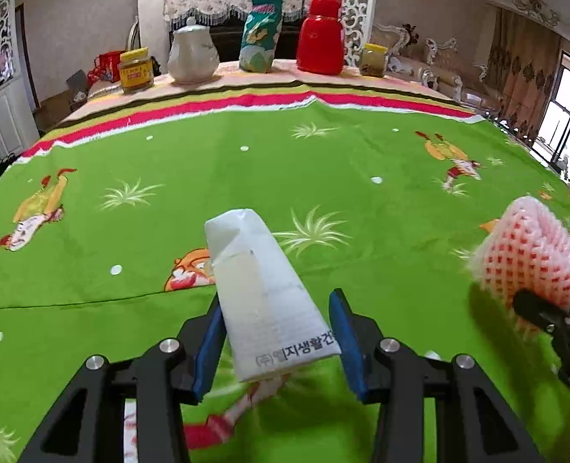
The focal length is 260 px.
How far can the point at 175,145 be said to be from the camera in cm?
30.8

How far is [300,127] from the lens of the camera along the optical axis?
1.177 feet

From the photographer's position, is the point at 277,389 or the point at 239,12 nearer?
the point at 277,389

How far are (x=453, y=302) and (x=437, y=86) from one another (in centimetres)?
390.5

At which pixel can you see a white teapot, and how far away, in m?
(192, 53), 0.461 m

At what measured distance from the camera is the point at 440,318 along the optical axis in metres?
0.163

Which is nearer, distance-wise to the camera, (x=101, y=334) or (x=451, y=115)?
(x=101, y=334)

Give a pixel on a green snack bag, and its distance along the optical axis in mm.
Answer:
(260, 32), 528 mm

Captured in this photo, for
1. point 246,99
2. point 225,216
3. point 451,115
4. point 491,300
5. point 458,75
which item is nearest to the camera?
point 225,216

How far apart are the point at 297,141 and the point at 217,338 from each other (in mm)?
286

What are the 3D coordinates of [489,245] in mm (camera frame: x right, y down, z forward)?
(139, 9, 139)

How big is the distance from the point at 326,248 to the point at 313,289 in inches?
1.62

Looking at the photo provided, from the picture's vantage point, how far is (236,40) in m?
1.701

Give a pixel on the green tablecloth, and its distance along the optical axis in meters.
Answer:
(153,156), 0.289 meters

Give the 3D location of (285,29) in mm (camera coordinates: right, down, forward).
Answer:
(14, -1836, 1859)

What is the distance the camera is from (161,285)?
16.8 centimetres

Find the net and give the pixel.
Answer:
(532, 254)

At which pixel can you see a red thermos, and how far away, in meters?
[320, 37], 0.564 meters

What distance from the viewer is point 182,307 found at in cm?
15.9

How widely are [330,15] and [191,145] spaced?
1.904 ft

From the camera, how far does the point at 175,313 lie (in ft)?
0.509

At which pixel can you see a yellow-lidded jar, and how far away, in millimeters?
(136, 69), 471 millimeters

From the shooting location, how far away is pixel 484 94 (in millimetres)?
3074
